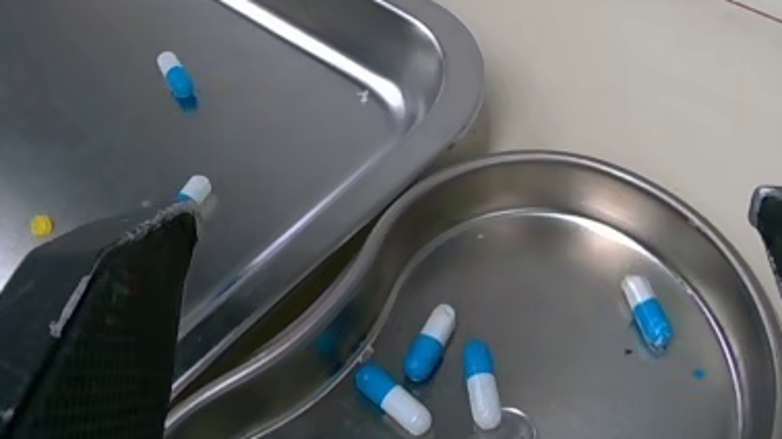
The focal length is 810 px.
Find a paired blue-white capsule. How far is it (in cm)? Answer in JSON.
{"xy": [646, 311], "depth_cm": 20.8}
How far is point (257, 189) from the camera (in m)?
0.25
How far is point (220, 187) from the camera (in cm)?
25.1
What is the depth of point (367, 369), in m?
0.20
